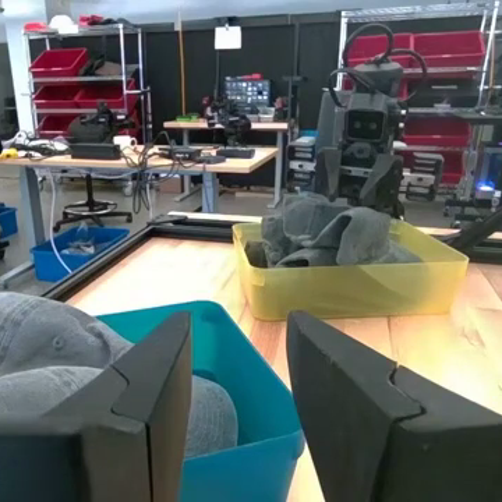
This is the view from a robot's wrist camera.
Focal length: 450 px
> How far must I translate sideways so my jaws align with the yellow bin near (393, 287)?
19.3 cm to the right
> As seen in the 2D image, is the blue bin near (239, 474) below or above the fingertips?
below
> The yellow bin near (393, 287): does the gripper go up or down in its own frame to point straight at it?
down
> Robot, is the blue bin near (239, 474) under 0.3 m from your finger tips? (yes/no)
yes
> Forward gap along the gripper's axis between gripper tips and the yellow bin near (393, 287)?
approx. 34.1 cm
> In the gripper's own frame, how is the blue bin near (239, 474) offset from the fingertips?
1.1 cm to the right; 14.7 cm down; 10.0 cm forward
